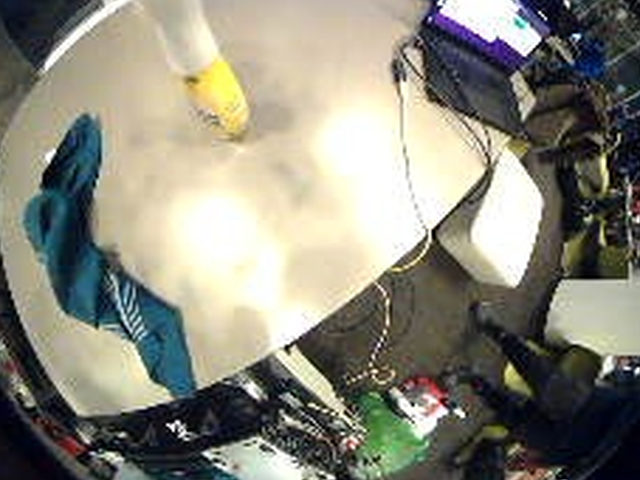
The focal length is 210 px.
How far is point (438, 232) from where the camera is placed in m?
1.060

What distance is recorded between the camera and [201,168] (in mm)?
289

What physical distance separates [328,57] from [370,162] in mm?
233

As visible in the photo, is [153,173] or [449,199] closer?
[153,173]

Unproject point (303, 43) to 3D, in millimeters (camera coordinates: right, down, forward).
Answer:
(-40, -381, 306)

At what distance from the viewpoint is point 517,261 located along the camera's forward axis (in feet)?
2.791

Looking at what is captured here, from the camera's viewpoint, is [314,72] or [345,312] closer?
[314,72]

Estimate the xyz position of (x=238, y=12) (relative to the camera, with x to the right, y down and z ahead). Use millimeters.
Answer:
(-197, -484, 277)

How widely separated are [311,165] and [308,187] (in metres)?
0.037

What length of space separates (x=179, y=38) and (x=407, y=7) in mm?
683

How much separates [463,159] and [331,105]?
294 millimetres

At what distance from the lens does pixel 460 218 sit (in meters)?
0.919

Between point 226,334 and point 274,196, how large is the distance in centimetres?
22.1

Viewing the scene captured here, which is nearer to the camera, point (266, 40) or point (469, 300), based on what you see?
point (266, 40)

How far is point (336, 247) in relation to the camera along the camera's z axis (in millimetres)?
323

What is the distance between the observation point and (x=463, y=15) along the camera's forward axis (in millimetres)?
260

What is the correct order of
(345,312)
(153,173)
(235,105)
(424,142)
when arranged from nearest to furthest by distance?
1. (235,105)
2. (153,173)
3. (424,142)
4. (345,312)

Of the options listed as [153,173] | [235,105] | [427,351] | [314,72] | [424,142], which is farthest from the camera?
[427,351]

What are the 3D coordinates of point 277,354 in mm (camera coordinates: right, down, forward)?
(-141, 390, 691)

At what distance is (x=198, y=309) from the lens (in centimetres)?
29.5

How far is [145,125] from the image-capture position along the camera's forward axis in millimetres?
269

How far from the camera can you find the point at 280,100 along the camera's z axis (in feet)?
0.996

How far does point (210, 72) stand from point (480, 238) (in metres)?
1.070
